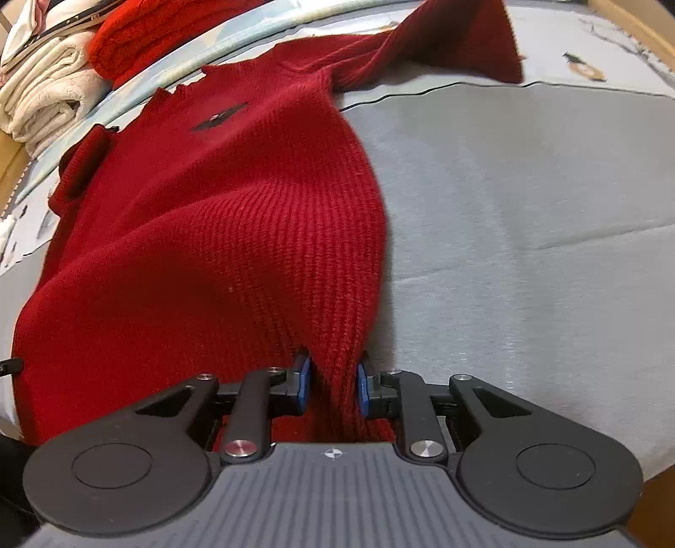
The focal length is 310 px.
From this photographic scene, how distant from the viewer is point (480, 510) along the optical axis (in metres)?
0.039

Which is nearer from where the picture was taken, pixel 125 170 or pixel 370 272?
pixel 370 272

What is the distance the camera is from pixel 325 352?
0.136 m

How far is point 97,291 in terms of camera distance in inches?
8.23

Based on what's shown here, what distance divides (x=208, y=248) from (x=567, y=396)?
241mm

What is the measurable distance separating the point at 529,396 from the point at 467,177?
16.5 cm

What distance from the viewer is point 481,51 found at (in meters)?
0.238

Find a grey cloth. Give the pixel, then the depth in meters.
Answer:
[527,202], 0.201 meters

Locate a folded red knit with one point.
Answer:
[168,25]

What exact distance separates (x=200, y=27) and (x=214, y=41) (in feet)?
0.513

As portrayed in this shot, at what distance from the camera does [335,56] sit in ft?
1.004

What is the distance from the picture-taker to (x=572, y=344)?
0.157m

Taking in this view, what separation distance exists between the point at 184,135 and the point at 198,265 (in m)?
0.268

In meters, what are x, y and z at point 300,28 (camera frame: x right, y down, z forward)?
(-0.067, -0.469, 0.441)

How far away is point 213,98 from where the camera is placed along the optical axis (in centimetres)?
37.7

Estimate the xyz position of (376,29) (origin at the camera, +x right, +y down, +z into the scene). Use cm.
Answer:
(6.2, -39.7, 37.3)

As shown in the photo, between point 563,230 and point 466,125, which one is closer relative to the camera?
point 563,230

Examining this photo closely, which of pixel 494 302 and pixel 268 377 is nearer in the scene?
pixel 268 377

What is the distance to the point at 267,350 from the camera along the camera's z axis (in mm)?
154
